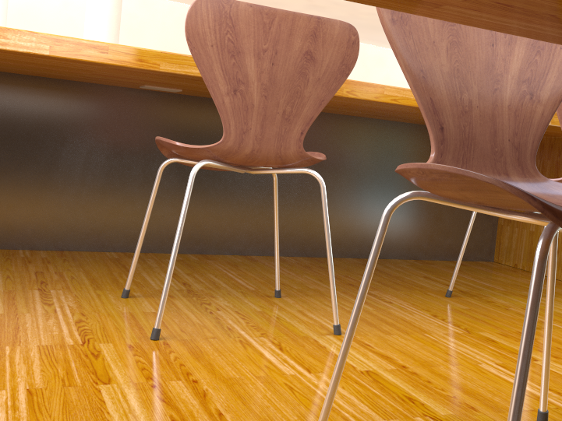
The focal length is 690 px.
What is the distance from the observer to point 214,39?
138cm

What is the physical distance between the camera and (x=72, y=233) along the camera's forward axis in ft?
7.61

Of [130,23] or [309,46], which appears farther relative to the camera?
[130,23]

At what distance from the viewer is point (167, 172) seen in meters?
2.41

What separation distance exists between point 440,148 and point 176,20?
10.3 m

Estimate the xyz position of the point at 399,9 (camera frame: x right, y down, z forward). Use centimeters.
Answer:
(12, -21, 69)

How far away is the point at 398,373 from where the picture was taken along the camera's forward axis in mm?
1312

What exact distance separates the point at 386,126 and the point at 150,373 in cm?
175

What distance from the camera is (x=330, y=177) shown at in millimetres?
2646

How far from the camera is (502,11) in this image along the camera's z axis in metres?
0.65

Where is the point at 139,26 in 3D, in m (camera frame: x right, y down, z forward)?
(-2.14, -2.78, 10.48)

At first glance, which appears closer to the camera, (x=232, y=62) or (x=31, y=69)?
(x=232, y=62)

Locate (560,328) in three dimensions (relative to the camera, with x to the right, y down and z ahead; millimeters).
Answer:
(740, 314, 1808)

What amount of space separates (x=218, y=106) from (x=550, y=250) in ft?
2.36

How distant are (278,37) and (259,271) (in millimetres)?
1001

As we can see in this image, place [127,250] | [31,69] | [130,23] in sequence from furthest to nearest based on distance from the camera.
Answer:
[130,23] → [127,250] → [31,69]

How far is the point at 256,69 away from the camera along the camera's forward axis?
142cm

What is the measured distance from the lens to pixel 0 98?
2.19 meters

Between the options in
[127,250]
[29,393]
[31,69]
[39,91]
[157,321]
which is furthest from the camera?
[127,250]

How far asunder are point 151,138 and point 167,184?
0.54 ft

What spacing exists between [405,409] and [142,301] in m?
0.80

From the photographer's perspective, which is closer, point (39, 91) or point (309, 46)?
point (309, 46)

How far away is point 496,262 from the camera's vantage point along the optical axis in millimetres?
2976
